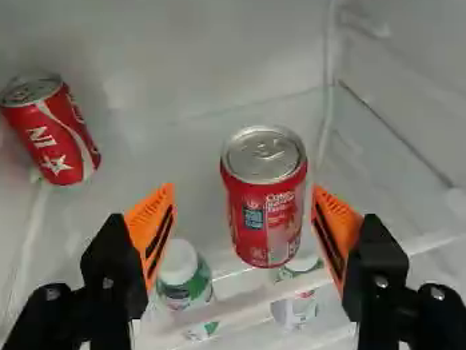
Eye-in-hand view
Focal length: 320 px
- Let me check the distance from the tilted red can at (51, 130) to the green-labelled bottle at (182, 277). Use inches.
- It's about 7.1 in.
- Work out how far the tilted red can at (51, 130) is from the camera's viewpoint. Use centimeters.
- Estimated at 28.8 cm.
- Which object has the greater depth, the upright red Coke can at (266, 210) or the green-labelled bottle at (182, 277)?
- It would be the green-labelled bottle.
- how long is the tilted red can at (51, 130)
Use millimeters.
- close to 113 mm
